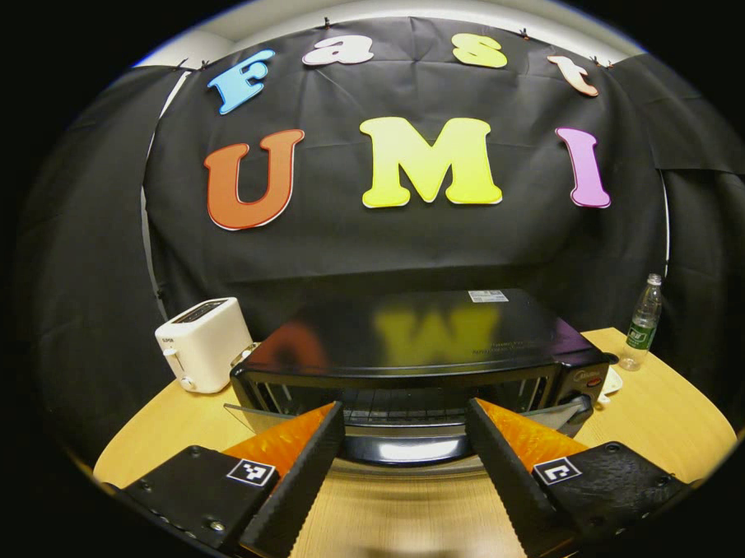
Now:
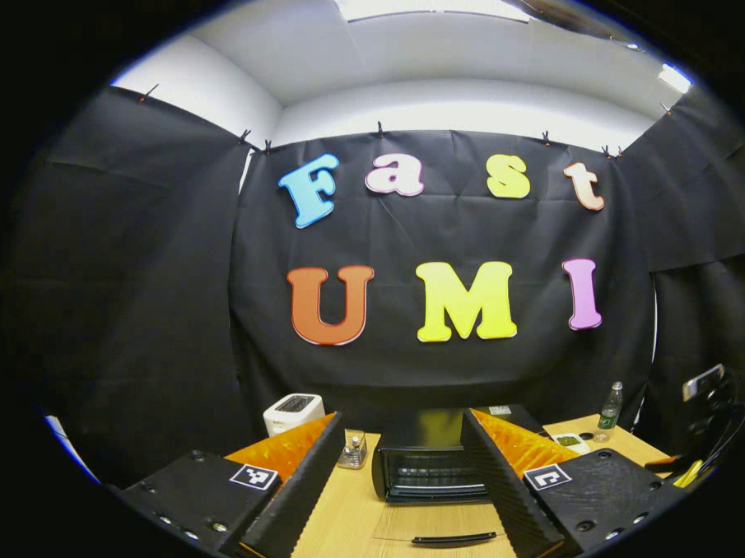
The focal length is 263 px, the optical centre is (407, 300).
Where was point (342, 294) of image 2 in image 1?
[265, 164]
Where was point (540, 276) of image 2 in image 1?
[528, 140]
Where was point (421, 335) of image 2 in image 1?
[368, 199]
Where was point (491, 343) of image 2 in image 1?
[467, 212]
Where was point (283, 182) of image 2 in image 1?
[213, 83]
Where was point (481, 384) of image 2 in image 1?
[459, 268]
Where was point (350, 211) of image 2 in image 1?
[281, 87]
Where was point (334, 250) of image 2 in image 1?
[258, 123]
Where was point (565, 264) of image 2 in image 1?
[559, 131]
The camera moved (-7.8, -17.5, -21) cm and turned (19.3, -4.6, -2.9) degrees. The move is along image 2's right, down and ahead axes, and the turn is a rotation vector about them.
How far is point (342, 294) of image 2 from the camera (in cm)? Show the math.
Same point in image 1: (265, 164)
Lens distortion: too large to triangulate
Depth ≈ 82.9 cm
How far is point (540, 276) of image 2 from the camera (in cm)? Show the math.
Same point in image 1: (528, 140)
Lens distortion: too large to triangulate
Depth ≈ 82.0 cm
